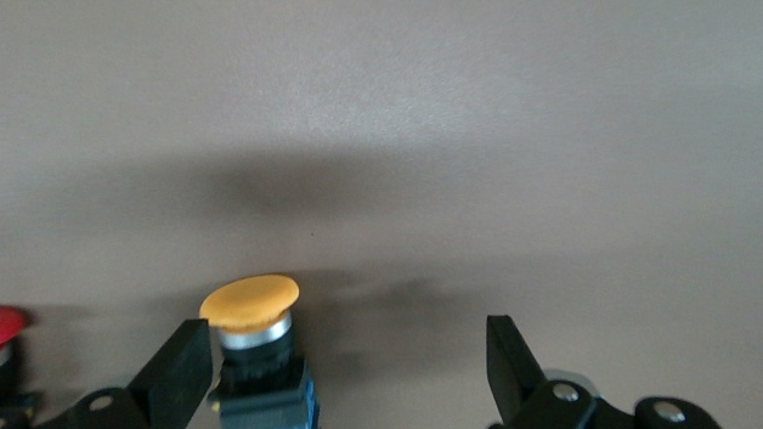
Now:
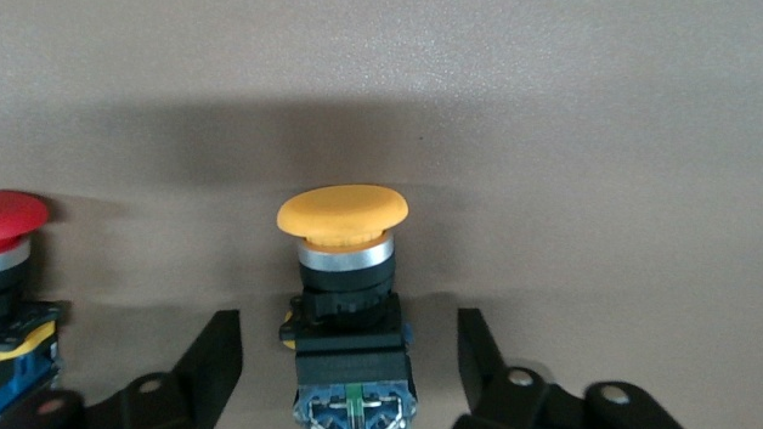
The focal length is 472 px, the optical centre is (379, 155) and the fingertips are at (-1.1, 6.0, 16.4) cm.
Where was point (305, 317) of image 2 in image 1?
[225, 386]
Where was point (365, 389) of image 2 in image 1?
out of view
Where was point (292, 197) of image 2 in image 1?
[213, 291]
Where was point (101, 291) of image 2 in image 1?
[69, 379]
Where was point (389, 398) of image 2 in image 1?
out of view
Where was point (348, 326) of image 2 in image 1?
[258, 388]
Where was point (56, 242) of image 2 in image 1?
[31, 343]
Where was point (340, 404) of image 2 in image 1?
out of view
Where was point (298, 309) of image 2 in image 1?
[222, 378]
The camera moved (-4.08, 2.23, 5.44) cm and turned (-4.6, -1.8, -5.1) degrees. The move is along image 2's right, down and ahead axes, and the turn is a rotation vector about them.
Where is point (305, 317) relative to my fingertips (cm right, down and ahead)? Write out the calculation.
In image 1: (225, 386)
Lens distortion: small
Corrected for the turn = (225, 386) rotated by (4.6, 1.8, 5.1) degrees = (229, 326)
Disparity in x = 229 - 305 = -76 px
Pixels from centre = 229 - 379 = -150 px
Depth = (focal length * move right - pixels from centre * move ahead) / disparity = (472 * (-4.08) - (-150) * 5.44) / (-76) = (-1925.76 - (-816)) / (-76) = -1109.76 / (-76) = 14.6 cm
Right of the camera = (x - centre x) * depth / focal length = (305 - 379) * 14.6 / 472 = -2.3 cm
Down from the camera = (y - centre y) * depth / focal length = (317 - 155) * 14.6 / 472 = 5.0 cm
Offset = (right, down, depth) - fingertips = (-2.3, 5.0, 14.6) - (-1.1, 6.0, 16.4) = (-1.2, -1.0, -1.8) cm
Would the fingertips close on that exact spot? maybe
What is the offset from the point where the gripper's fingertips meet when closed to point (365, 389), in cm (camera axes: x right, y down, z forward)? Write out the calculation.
In image 1: out of view, so can't triangulate
Depth by eye ~ 14.4 cm
Right of the camera = (x - centre x) * depth / focal length = (365 - 379) * 14.4 / 472 = -0.4 cm
Down from the camera = (y - centre y) * depth / focal length = (389 - 155) * 14.4 / 472 = 7.1 cm
Offset = (right, down, depth) - fingertips = (-0.4, 7.1, 14.4) - (-1.1, 6.0, 16.4) = (0.7, 1.1, -2.0) cm
Would the fingertips close on that exact spot? maybe
